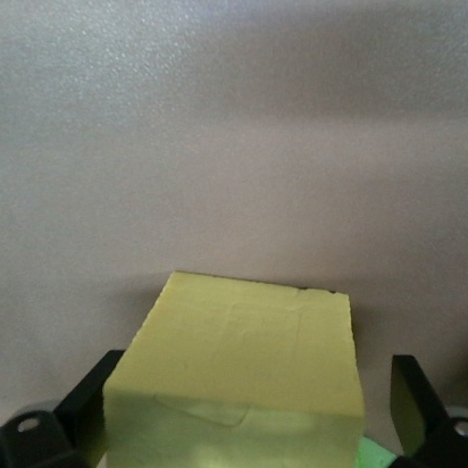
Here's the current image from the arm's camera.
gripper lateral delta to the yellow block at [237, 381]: Left 0.003 m
